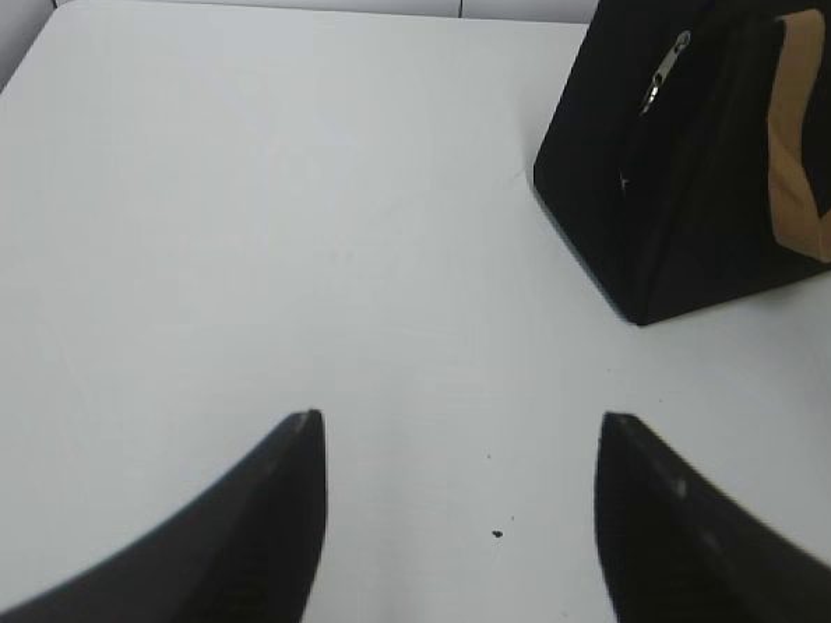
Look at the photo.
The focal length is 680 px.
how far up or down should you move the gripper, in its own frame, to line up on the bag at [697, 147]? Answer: Go 0.3in up.
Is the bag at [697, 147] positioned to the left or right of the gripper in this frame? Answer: Right, I think.
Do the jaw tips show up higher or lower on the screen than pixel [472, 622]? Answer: In the frame, the jaw tips appear higher than pixel [472, 622].
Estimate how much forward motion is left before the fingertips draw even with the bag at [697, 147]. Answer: 10.0in from the fingertips.
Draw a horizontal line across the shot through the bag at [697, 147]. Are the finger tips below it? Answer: Yes.
